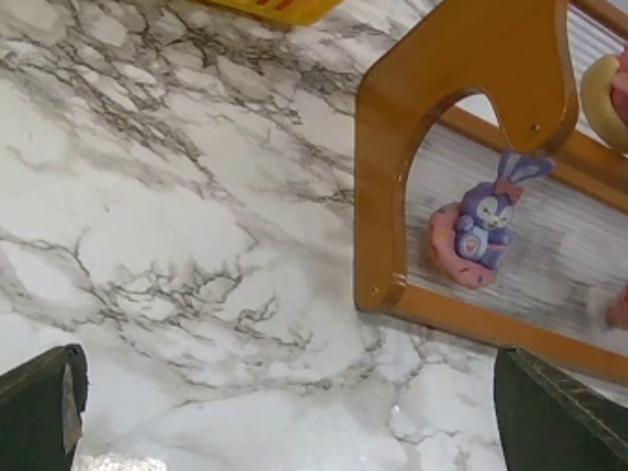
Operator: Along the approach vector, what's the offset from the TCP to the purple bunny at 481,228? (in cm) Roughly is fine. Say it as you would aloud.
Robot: twenty-six centimetres
